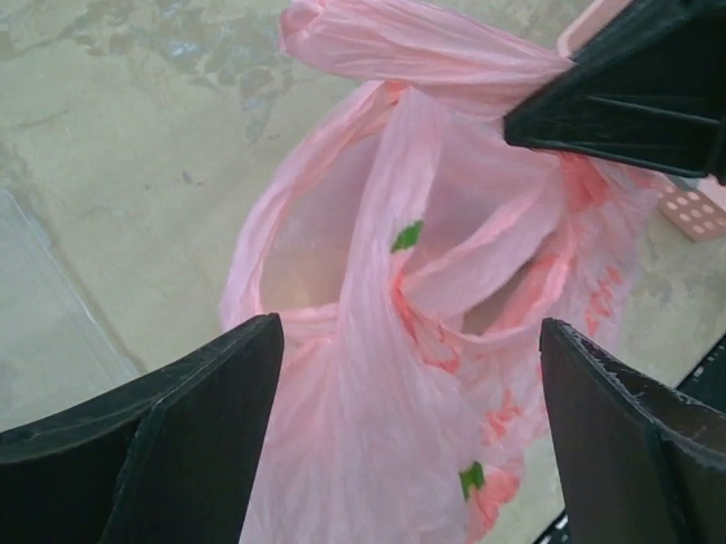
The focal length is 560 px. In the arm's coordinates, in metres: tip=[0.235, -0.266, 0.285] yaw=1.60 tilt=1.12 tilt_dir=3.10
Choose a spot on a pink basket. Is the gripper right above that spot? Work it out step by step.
Pink basket: at (714, 213)
Where the gripper would land: (389, 350)
Offset right in the picture ≈ 0.251 m
Offset up in the picture ≈ 0.116 m
Picture right, in the arm's axes = (cos(yaw), sin(yaw)) = (cos(1.60), sin(1.60)) = (-0.029, 1.000)
Picture up, in the arm's axes = (-sin(yaw), cos(yaw)) = (-1.000, -0.029)
Move = offset right × picture right + offset up × picture up = 0.251 × (-0.029, 1.000) + 0.116 × (-1.000, -0.029) = (-0.123, 0.248) m
Target = tip + move = (0.235, -0.266) + (-0.123, 0.248) = (0.112, -0.018) m
Distance to move = √((-0.123)² + 0.248²) = 0.277 m
Lined up (within 0.02 m)? 0.277 ≥ 0.02, so no
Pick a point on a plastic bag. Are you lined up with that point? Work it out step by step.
Plastic bag: at (390, 275)
Where the gripper would land: (389, 350)
Offset right in the picture ≈ -0.001 m
Offset up in the picture ≈ 0.027 m
Picture right, in the arm's axes = (cos(yaw), sin(yaw)) = (cos(1.60), sin(1.60)) = (-0.029, 1.000)
Picture up, in the arm's axes = (-sin(yaw), cos(yaw)) = (-1.000, -0.029)
Move = offset right × picture right + offset up × picture up = -0.001 × (-0.029, 1.000) + 0.027 × (-1.000, -0.029) = (-0.027, -0.002) m
Target = tip + move = (0.235, -0.266) + (-0.027, -0.002) = (0.208, -0.268) m
Distance to move = √((-0.027)² + (-0.002)²) = 0.027 m
Lined up (within 0.02 m)? 0.027 ≥ 0.02, so no
